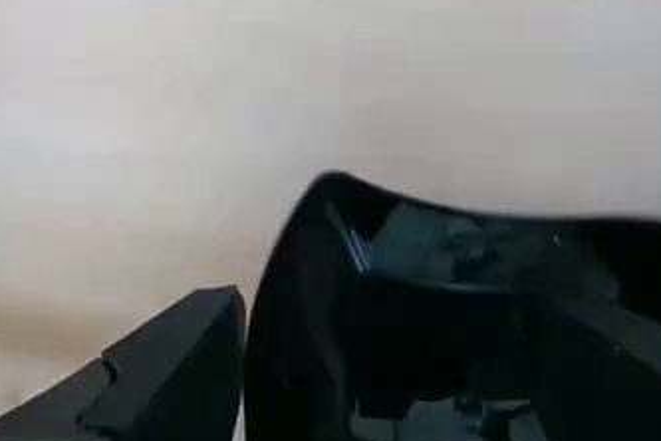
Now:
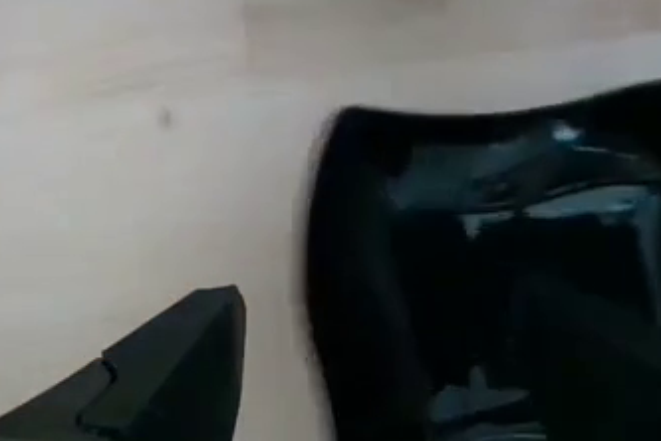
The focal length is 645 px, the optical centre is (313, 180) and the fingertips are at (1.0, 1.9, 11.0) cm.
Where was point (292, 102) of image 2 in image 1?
out of view
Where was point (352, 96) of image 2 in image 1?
[428, 0]
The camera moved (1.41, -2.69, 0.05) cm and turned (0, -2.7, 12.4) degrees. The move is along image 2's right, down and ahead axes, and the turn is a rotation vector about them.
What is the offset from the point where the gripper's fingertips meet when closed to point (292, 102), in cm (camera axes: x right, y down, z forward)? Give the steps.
Match in image 1: out of view, so can't triangulate
Depth by eye ≈ 13.4 cm
Right of the camera = (x - centre x) · depth / focal length = (292 - 313) · 13.4 / 645 = -0.4 cm
Down from the camera = (y - centre y) · depth / focal length = (102 - 180) · 13.4 / 645 = -1.6 cm
From the fingertips = (right, down, depth) - fingertips = (-0.4, -1.6, 13.4) - (1.0, 1.9, 11.0) = (-1.4, -3.5, 2.4) cm
Would the fingertips close on that exact spot? no
